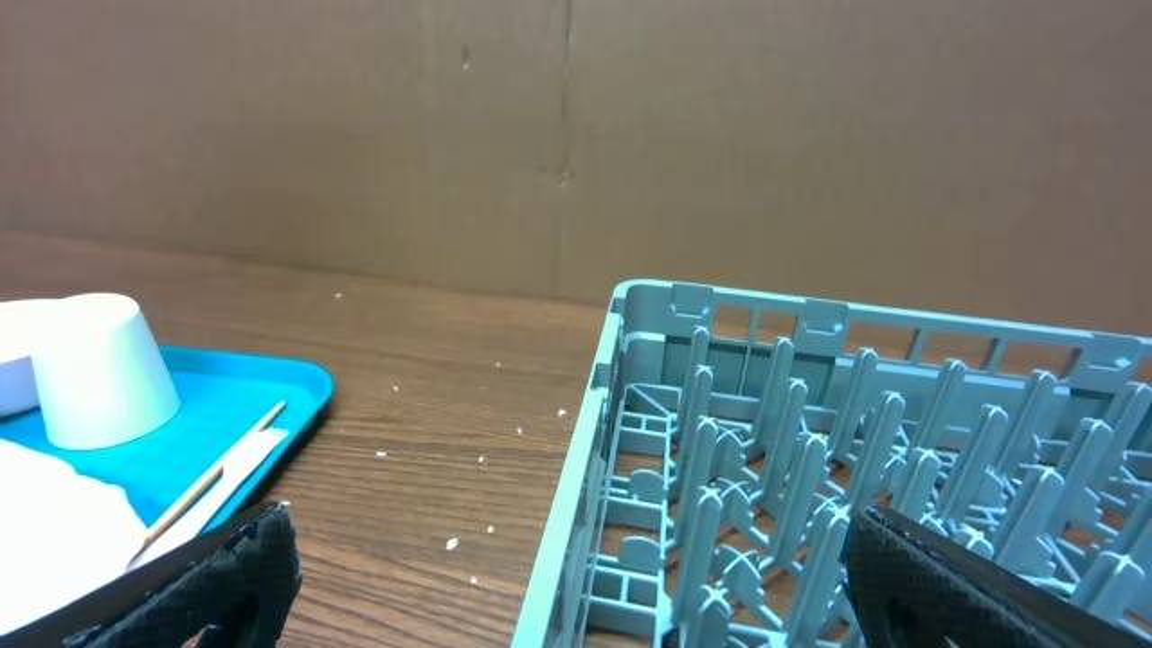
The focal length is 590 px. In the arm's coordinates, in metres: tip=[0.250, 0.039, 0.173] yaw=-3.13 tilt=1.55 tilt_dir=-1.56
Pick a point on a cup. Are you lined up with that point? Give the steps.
Cup: pixel (105, 387)
Where the gripper would land, going straight down: below the picture
Offset right in the picture: about -0.293 m
Offset up in the picture: about 0.243 m
Picture right, in the arm's axes = (cos(yaw), sin(yaw)) = (cos(-3.13), sin(-3.13)) = (-1.000, -0.012)
Picture up, in the arm's axes = (-sin(yaw), cos(yaw)) = (0.012, -1.000)
Move = offset right * picture right + offset up * picture up = -0.293 * (-1.000, -0.012) + 0.243 * (0.012, -1.000) = (0.296, -0.239) m
New position = tip + move = (0.250, 0.039) + (0.296, -0.239) = (0.546, -0.200) m
Distance to move = sqrt(0.296^2 + (-0.239)^2) = 0.380 m
Lined up (within 0.02 m)? 0.380 >= 0.02, so no
